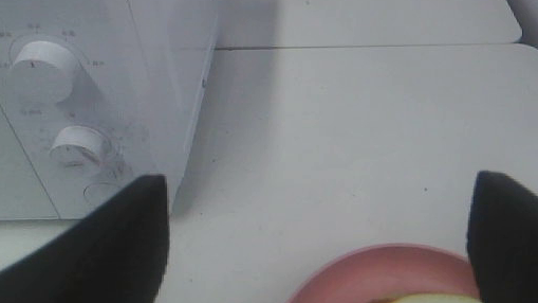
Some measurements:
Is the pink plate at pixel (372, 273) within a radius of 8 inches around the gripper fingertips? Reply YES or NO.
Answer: NO
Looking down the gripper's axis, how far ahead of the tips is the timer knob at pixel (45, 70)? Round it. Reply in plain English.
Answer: Ignoring sideways offset, the timer knob at pixel (45, 70) is ahead of the fingertips along the tool axis by 8 inches.
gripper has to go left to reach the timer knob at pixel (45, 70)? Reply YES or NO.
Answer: YES
